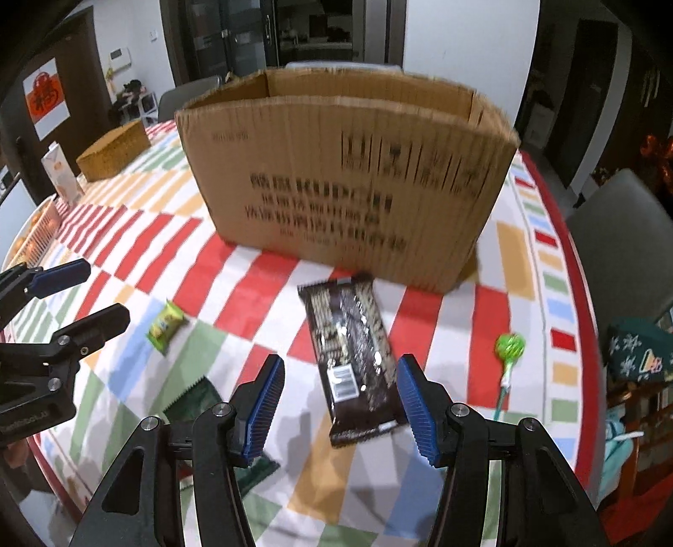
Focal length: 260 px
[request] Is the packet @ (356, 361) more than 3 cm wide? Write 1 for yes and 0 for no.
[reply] 1
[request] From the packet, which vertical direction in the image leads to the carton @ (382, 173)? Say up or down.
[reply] Up
